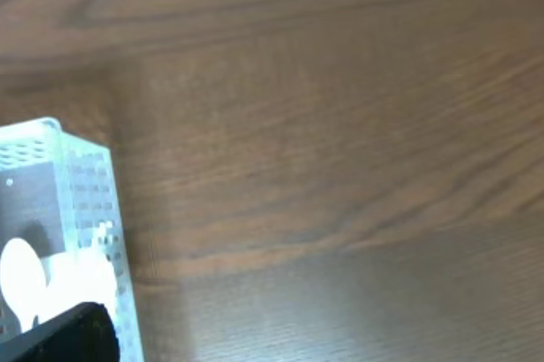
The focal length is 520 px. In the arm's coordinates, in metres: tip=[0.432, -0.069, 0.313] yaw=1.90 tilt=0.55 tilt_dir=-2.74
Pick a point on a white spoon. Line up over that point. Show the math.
White spoon: pixel (22, 274)
Going straight down, the gripper lands at: (365, 247)
Gap right in the picture ≈ -0.277 m
Gap up in the picture ≈ -0.025 m
Picture right, in the arm's axes = (cos(yaw), sin(yaw)) = (cos(1.90), sin(1.90)) = (-0.323, 0.946)
Picture up, in the arm's axes = (-sin(yaw), cos(yaw)) = (-0.946, -0.323)
Move = gap right · picture right + gap up · picture up = -0.277 · (-0.323, 0.946) + (-0.025) · (-0.946, -0.323) = (0.113, -0.254) m
Goal = tip + move = (0.432, -0.069) + (0.113, -0.254) = (0.545, -0.323) m
Distance to move = √(0.113² + (-0.254)²) = 0.278 m
Lined up already (within 0.02 m)? 0.278 ≥ 0.02, so no
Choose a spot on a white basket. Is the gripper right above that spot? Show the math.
White basket: pixel (15, 181)
Going straight down, the gripper lands at: (365, 247)
Gap right in the picture ≈ -0.298 m
Gap up in the picture ≈ 0.051 m
Picture right, in the arm's axes = (cos(yaw), sin(yaw)) = (cos(1.90), sin(1.90)) = (-0.323, 0.946)
Picture up, in the arm's axes = (-sin(yaw), cos(yaw)) = (-0.946, -0.323)
Move = gap right · picture right + gap up · picture up = -0.298 · (-0.323, 0.946) + 0.051 · (-0.946, -0.323) = (0.048, -0.298) m
Goal = tip + move = (0.432, -0.069) + (0.048, -0.298) = (0.480, -0.367) m
Distance to move = √(0.048² + (-0.298)²) = 0.302 m
Lined up (within 0.02 m)? 0.302 ≥ 0.02, so no
